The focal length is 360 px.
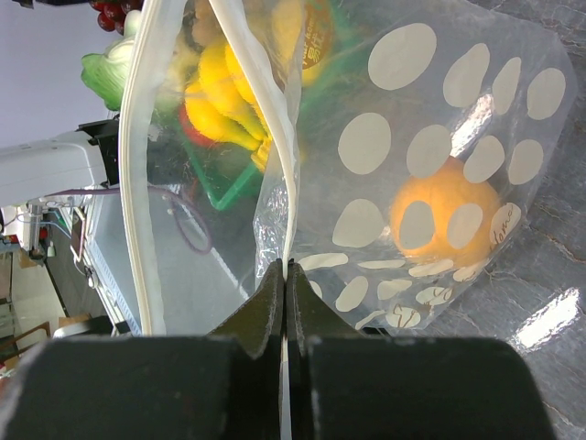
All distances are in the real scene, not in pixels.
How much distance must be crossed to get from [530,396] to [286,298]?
8.0 centimetres

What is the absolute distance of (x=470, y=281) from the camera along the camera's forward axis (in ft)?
0.952

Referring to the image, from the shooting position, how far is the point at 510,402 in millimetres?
30

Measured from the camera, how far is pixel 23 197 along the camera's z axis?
1.279ft

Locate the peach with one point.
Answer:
[444, 215]

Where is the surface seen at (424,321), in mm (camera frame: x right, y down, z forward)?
(120, 90, 321)

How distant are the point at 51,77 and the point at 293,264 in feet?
2.326

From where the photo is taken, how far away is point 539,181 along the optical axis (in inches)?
10.21

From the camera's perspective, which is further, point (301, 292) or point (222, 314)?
point (222, 314)

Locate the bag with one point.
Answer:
(476,137)

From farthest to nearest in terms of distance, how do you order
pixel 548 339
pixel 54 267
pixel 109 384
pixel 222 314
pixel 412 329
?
1. pixel 54 267
2. pixel 222 314
3. pixel 412 329
4. pixel 548 339
5. pixel 109 384

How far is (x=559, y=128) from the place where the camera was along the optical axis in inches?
9.73

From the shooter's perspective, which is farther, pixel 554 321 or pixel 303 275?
pixel 554 321

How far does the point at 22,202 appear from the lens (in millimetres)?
391

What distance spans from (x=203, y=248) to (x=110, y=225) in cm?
38.5

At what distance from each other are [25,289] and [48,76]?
4706 mm

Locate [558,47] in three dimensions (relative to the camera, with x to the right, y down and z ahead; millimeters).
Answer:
(183, -119, 243)

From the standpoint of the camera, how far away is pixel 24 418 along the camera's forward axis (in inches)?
1.17

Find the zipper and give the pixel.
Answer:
[135,202]

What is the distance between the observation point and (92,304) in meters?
3.343
